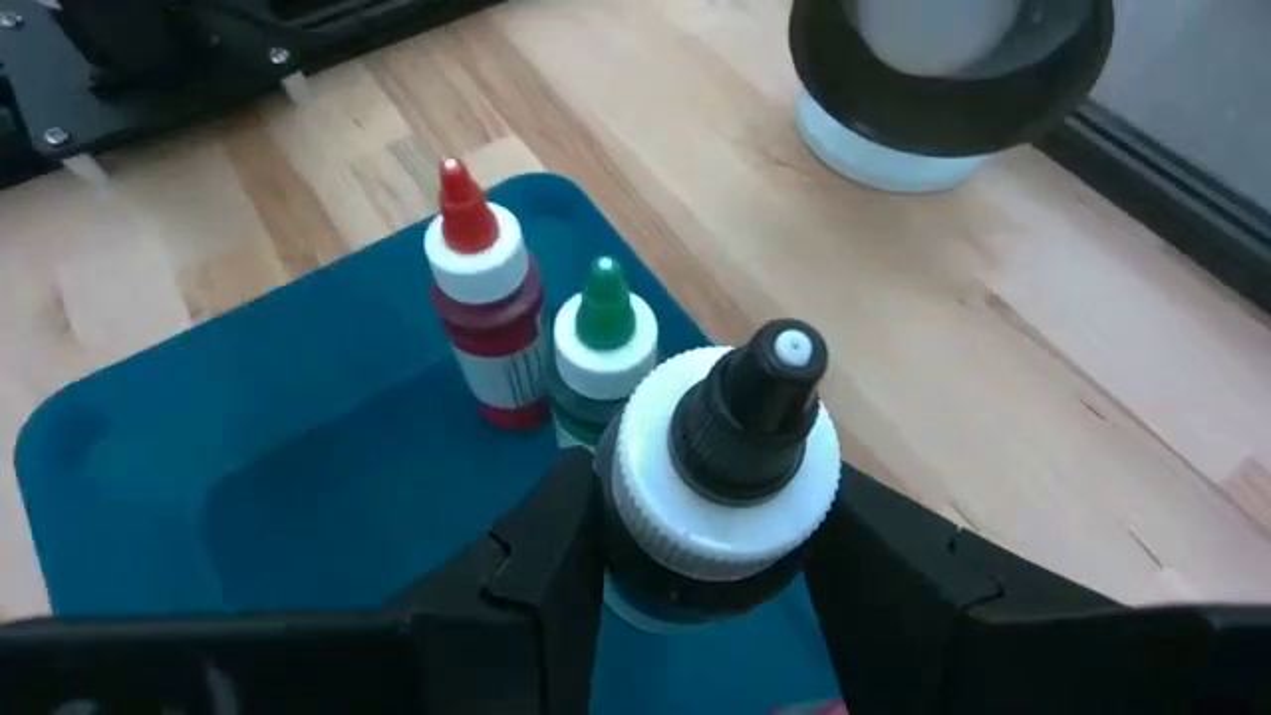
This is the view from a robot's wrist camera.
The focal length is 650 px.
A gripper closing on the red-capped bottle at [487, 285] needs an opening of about 31 mm.
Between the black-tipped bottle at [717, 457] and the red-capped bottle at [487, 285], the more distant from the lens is the red-capped bottle.
